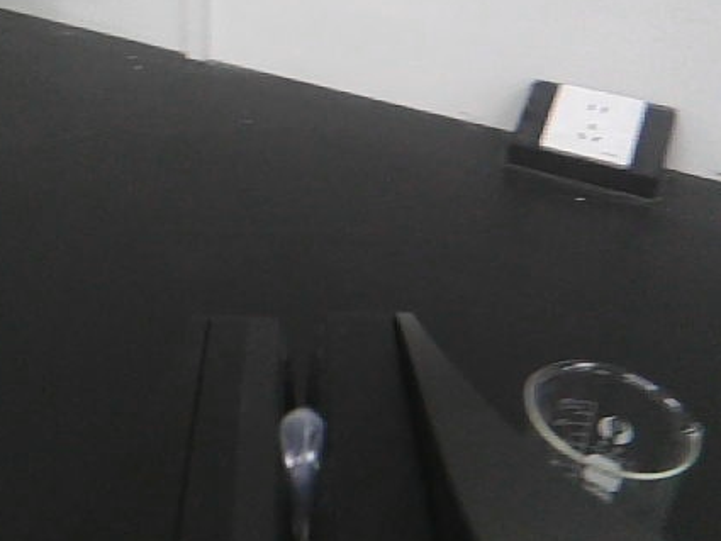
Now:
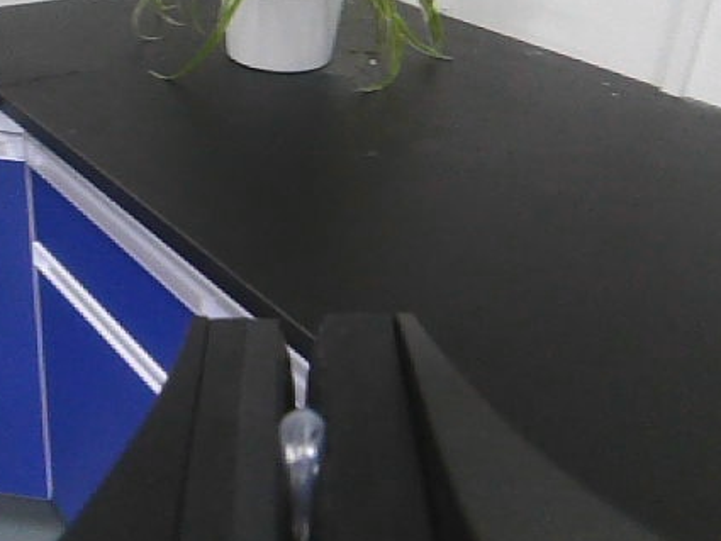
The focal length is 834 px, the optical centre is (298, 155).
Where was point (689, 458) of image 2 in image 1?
[115, 458]
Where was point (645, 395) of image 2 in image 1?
[85, 398]
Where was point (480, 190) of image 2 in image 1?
out of view
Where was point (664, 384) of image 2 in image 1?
[109, 378]
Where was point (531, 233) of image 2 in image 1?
[4, 238]
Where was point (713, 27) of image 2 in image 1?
out of view
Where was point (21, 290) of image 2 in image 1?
out of view
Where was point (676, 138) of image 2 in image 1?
[188, 103]
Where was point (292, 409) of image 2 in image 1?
on the gripper
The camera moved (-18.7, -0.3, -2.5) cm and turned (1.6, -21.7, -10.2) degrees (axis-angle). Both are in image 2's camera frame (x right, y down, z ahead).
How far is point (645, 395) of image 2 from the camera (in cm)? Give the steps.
Match in image 1: (85, 398)
Lens distortion: small
Corrected for the turn = (85, 398) rotated by (-1.6, 21.7, 10.2) degrees = (363, 402)
Disparity in x = 363 - 645 = -282 px
Pixels from centre = 363 - 298 = 65 px
Depth = (focal length × move right - pixels from centre × move ahead) / disparity = (834 × (-18.7) - 65 × (-2.5)) / (-282) = (-15595.8 - (-162.5)) / (-282) = -15433.3 / (-282) = 54.7 cm
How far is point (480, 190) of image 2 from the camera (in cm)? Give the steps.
Match in image 1: out of view, so can't triangulate
Depth by eye ≈ 80.6 cm
